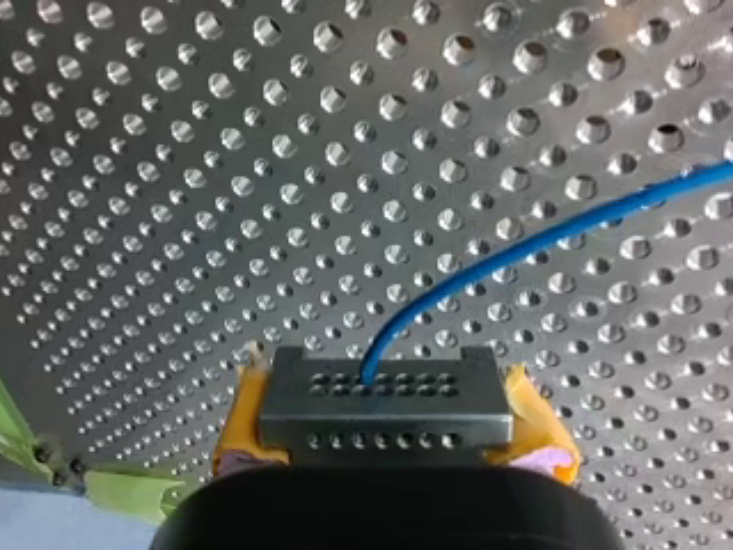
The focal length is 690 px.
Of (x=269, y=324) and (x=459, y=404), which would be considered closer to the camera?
(x=459, y=404)

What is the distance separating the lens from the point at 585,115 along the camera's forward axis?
0.20 m

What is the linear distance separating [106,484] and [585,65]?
16.34 inches

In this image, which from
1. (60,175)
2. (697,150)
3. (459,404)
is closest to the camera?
(459,404)

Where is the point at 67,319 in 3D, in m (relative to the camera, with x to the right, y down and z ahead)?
(-0.155, 0.023, 0.360)

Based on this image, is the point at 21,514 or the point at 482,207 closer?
the point at 482,207

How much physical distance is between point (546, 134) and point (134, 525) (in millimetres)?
443

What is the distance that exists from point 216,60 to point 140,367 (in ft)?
0.64

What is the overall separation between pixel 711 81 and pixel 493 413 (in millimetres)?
125

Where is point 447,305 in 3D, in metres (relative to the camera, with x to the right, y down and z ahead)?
(0.031, 0.012, 0.266)

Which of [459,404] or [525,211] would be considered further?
[525,211]

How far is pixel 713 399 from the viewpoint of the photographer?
25.4 cm

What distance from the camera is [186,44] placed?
227 mm

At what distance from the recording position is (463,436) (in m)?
0.11

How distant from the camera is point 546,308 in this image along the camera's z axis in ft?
0.82

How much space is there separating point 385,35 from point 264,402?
13.0 centimetres

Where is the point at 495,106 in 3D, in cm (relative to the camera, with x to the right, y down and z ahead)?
(3.9, -5.0, 20.7)

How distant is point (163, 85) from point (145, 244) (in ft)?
0.27

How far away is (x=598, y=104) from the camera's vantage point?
196mm

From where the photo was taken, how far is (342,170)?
24.0cm

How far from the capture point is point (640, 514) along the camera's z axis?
0.32m

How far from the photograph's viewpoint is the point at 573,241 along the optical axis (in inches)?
9.00

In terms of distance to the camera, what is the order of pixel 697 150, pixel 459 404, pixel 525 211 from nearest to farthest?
pixel 459 404 < pixel 697 150 < pixel 525 211
